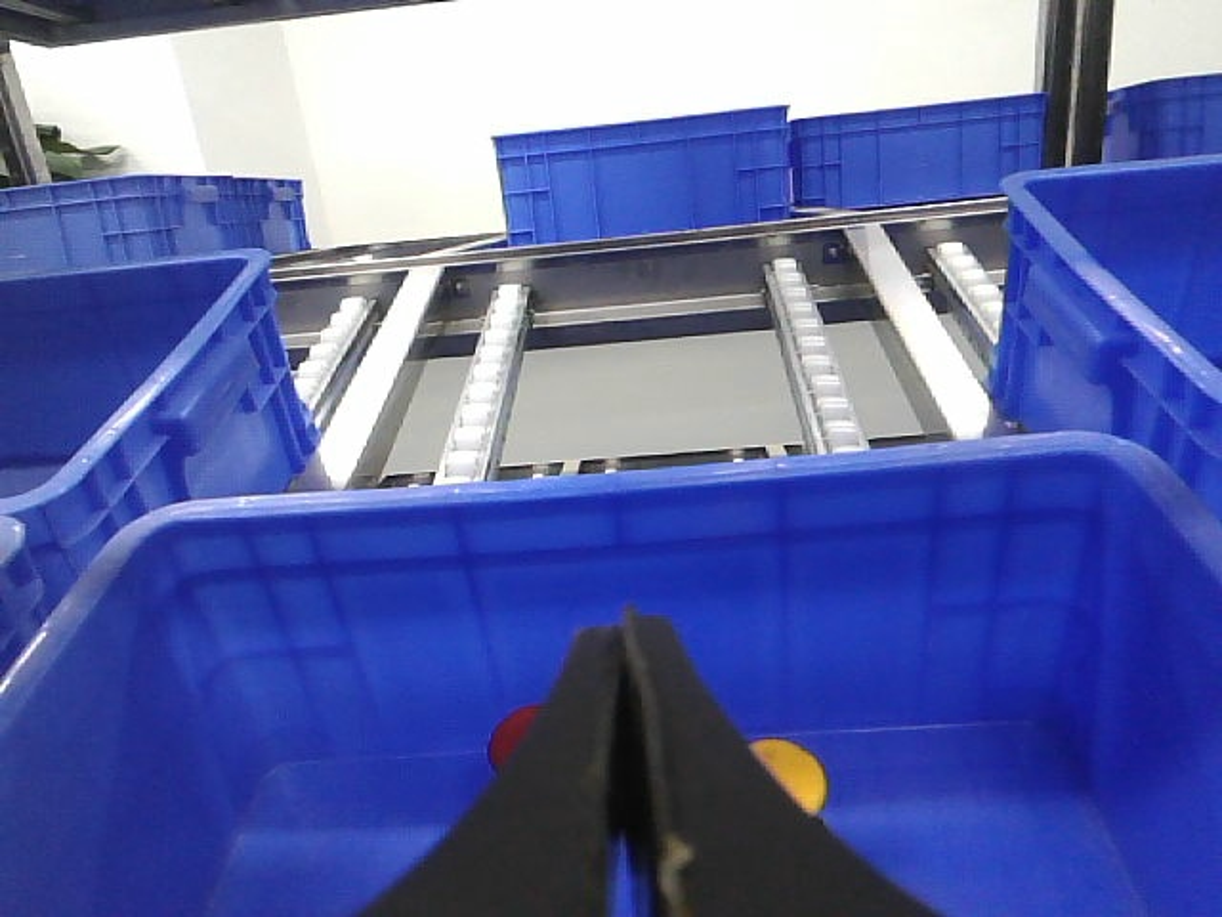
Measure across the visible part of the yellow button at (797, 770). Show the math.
Physical size ≈ 3.2 cm
Endpoints: (768, 738), (826, 802)
Size in pixels = √((826 − 768)² + (802 − 738)²) = 86 px
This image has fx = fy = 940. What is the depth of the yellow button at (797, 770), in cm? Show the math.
Depth = focal length × physical size / size in pixels = 940 × 3.2 / 86 = 35.0 cm
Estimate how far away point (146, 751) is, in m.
0.394
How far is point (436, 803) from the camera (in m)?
0.465
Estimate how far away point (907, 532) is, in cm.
40.4
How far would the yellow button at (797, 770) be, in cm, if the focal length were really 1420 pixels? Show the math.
Depth = focal length × physical size / size in pixels = 1420 × 3.2 / 86 = 52.8 cm
